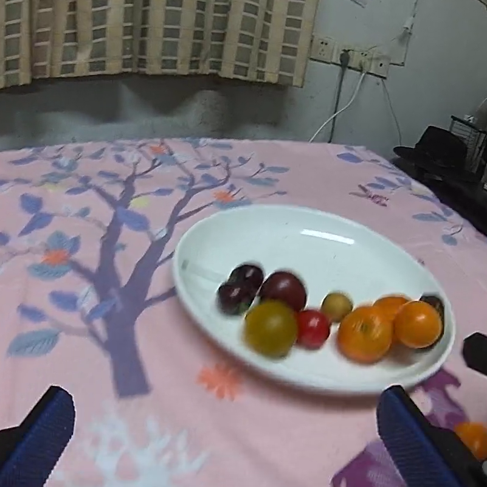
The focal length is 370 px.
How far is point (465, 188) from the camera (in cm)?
103.3
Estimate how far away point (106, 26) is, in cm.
71.5
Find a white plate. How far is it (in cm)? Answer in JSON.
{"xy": [291, 228], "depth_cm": 40.9}
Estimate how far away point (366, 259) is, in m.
0.390
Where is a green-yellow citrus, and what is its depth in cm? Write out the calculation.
Position in the image: (270, 328)
Endpoints: (243, 324), (297, 333)
Size in the image = sqrt((297 - 243)^2 + (333 - 324)^2) = 55 px
Physical size ≈ 3.8 cm
Distance from the camera = focal length * physical size / size in the image = 370 * 3.8 / 55 = 25.6 cm
